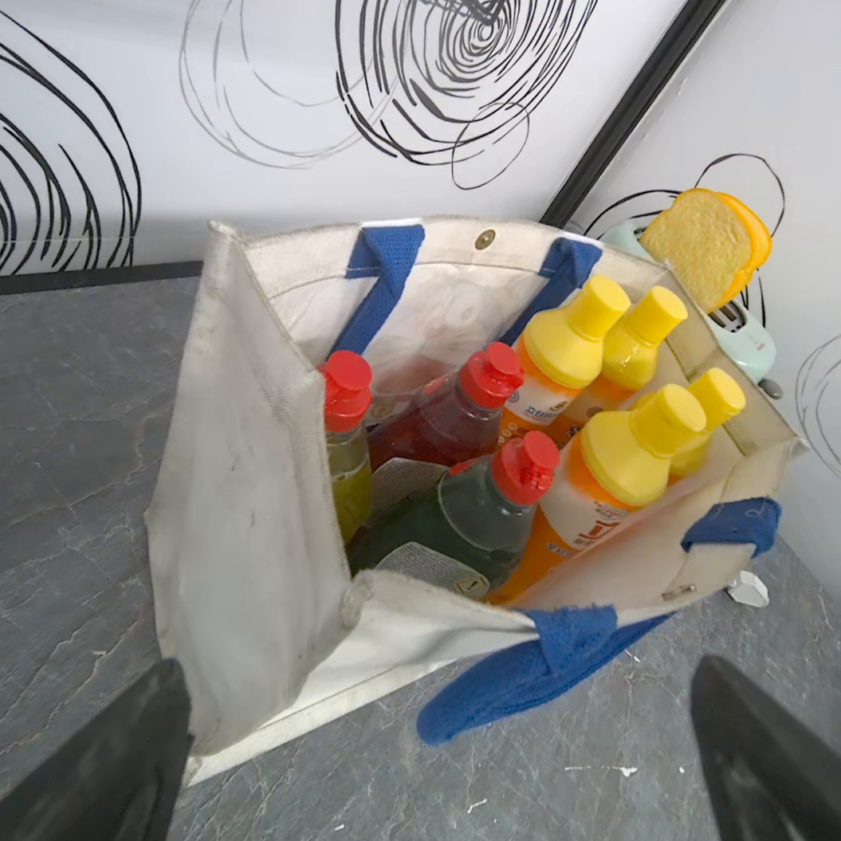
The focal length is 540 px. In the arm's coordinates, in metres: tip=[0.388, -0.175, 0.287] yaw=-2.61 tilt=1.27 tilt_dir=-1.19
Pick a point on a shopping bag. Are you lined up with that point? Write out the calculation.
Shopping bag: at (249, 470)
Spot straight below the gripper: (201, 836)
Error right in the image ~ -0.034 m (measured in the arm's xy plane; from this camera angle, the point appears right of the landing spot)
Error up in the image ~ 0.093 m
Image right, in the arm's axes = (cos(yaw), sin(yaw)) = (cos(-2.61), sin(-2.61)) = (-0.862, -0.507)
Image up, in the arm's axes = (-sin(yaw), cos(yaw)) = (0.507, -0.862)
Move = error right * image right + error up * image up = -0.034 * (-0.862, -0.507) + 0.093 * (0.507, -0.862) = (0.076, -0.063) m
Target = tip + move = (0.388, -0.175) + (0.076, -0.063) = (0.464, -0.238) m
Distance to move = sqrt(0.076**2 + (-0.063)**2) = 0.099 m
Lined up (within 0.02 m)? 0.099 >= 0.02, so no
